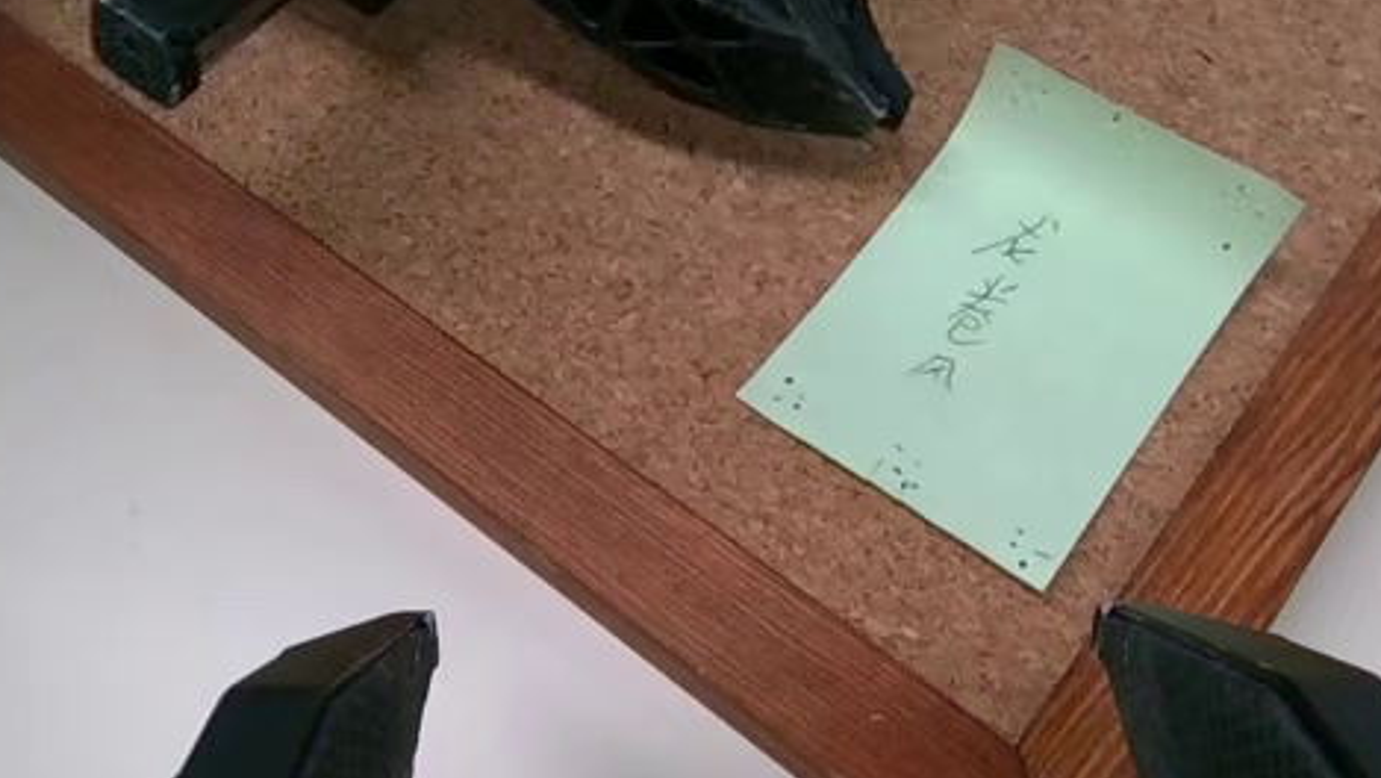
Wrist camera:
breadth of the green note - 49 millimetres.
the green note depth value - 169 millimetres.
